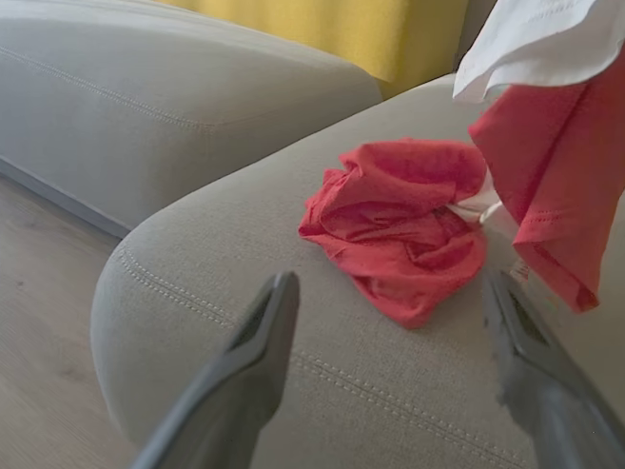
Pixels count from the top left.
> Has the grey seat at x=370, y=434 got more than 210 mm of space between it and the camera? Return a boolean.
true
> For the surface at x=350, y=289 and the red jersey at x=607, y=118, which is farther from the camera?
the surface at x=350, y=289
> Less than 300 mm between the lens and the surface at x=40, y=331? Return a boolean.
false
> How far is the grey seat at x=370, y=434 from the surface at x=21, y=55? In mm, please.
904 mm
